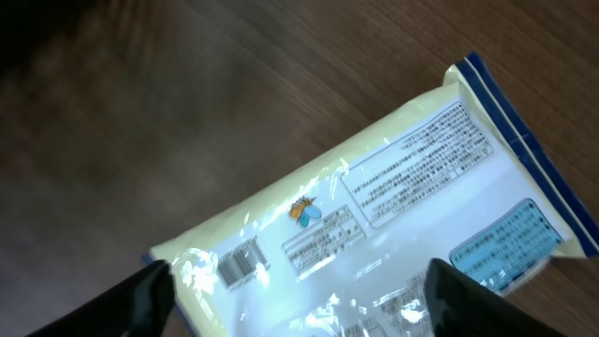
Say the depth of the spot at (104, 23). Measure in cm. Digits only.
21.0
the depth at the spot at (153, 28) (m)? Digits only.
0.212
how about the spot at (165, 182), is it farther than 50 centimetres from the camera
no
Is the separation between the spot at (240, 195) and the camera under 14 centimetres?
no
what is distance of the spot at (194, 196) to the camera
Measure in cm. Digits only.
19.5
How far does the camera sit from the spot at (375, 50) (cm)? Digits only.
22.0
